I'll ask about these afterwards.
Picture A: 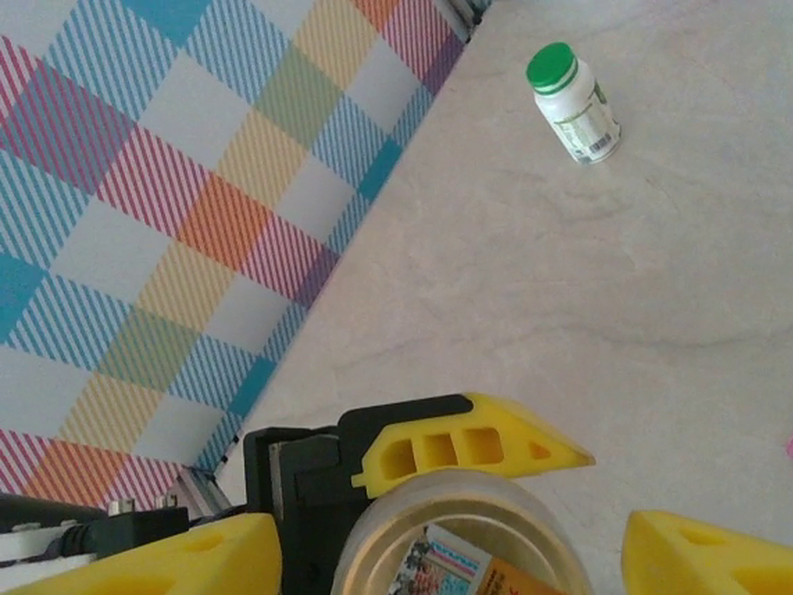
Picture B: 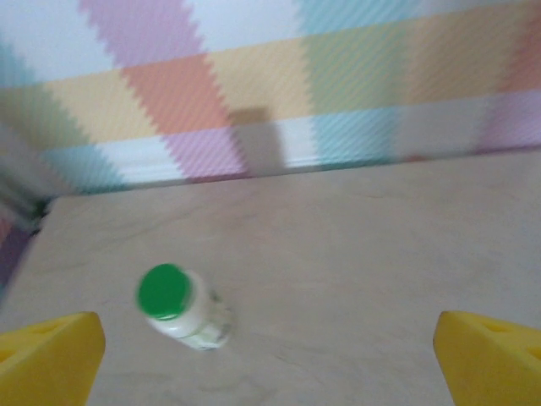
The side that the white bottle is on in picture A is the right.
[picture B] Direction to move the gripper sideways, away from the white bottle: right.
